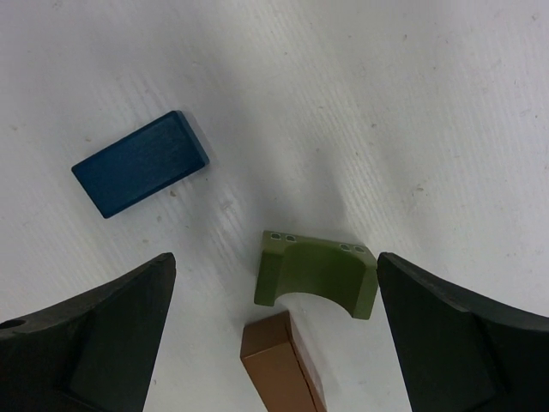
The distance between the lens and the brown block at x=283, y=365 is 0.17 m.
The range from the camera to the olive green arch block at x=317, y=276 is 0.18 m.
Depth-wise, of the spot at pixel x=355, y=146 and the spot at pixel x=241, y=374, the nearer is the spot at pixel x=355, y=146.
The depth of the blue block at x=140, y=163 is 0.16 m.
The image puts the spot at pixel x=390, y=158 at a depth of 0.18 m.
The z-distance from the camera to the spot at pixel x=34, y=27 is 0.16 m.
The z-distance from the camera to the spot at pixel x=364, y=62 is 0.16 m.
